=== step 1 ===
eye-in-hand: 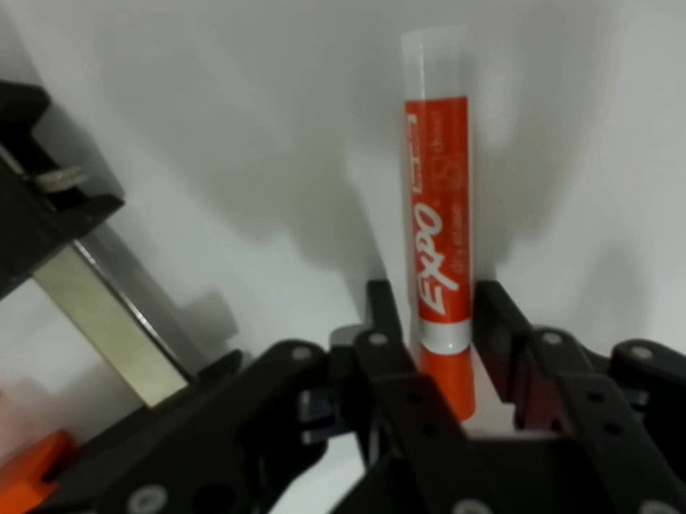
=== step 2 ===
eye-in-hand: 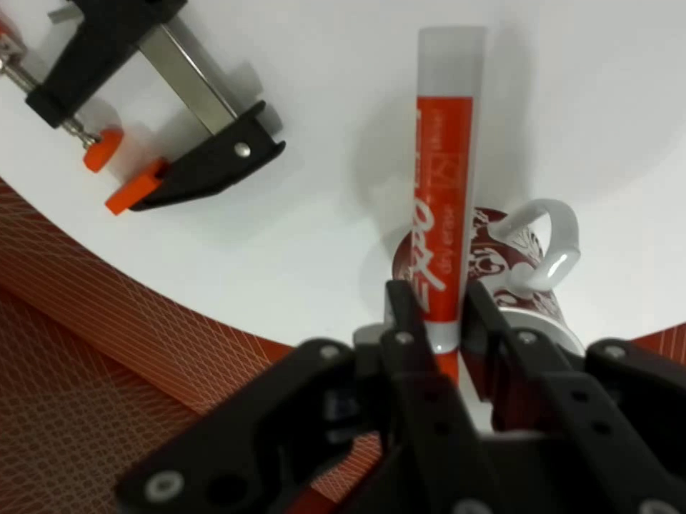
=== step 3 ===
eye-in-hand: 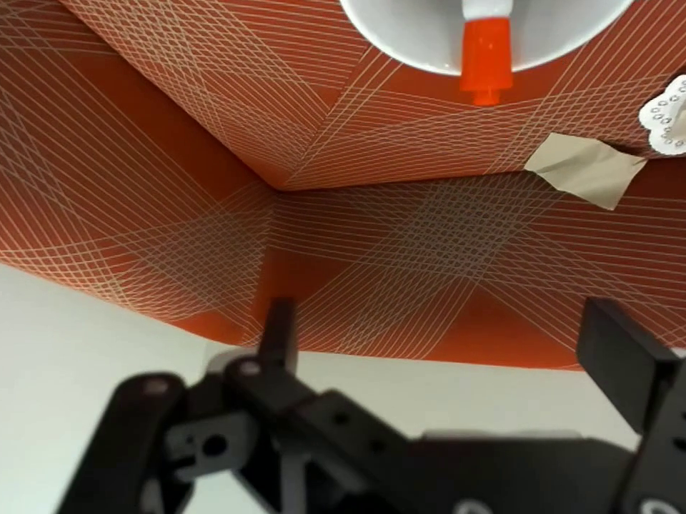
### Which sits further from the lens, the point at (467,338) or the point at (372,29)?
point at (467,338)

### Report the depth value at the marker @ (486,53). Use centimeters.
21.2

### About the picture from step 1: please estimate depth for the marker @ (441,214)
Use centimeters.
14.5

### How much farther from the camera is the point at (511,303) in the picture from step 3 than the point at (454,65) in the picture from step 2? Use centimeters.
79.4

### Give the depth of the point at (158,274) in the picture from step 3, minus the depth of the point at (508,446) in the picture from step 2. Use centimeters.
83.0

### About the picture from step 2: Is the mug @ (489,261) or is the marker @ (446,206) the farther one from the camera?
mug

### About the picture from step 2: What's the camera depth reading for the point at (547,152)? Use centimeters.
28.0

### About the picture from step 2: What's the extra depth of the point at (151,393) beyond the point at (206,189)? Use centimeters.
54.8

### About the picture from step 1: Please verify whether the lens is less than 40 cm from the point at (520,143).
yes

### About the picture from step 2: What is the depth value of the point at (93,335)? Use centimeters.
79.6

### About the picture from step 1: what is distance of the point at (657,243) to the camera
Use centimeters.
16.5

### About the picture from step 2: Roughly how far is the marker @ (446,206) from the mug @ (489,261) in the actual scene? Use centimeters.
11.6

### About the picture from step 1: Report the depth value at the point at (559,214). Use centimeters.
16.1

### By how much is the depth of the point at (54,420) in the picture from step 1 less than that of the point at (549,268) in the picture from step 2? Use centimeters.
3.8

